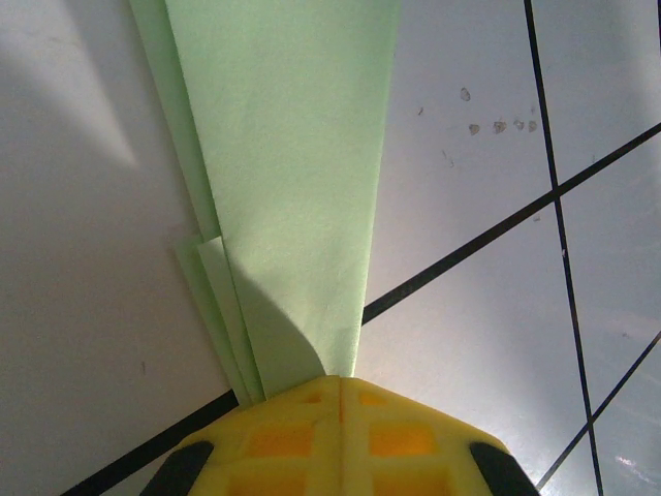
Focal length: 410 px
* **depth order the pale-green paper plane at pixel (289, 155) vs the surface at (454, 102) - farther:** surface at (454, 102)
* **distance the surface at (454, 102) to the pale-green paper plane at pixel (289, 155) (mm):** 53
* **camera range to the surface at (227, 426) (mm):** 69
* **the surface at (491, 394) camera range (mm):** 130
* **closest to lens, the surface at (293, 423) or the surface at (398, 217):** surface at (293, 423)
